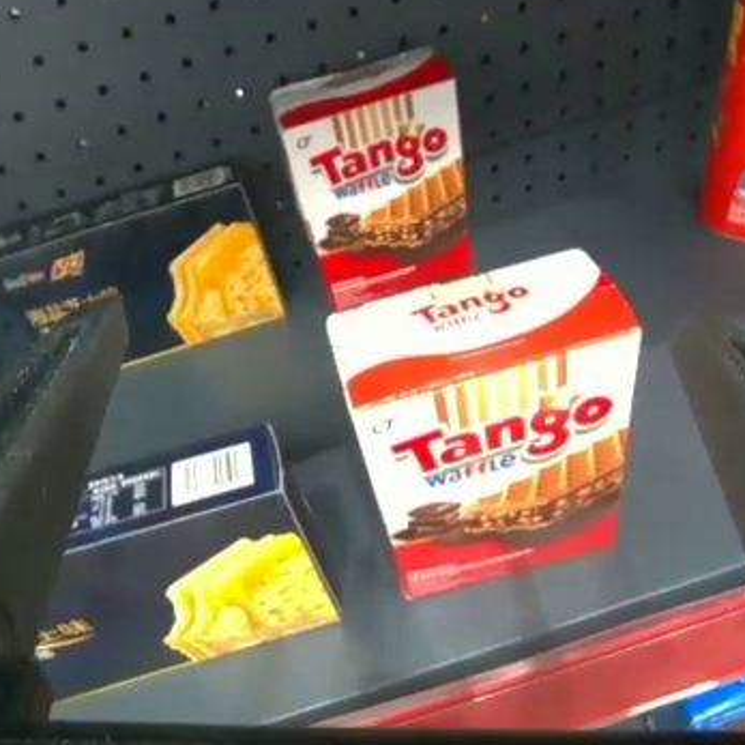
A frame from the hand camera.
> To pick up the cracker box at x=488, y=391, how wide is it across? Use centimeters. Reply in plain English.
The breadth of the cracker box at x=488, y=391 is about 9.6 cm.
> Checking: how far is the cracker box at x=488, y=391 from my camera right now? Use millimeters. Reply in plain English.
In camera coordinates, the cracker box at x=488, y=391 has a depth of 233 mm.
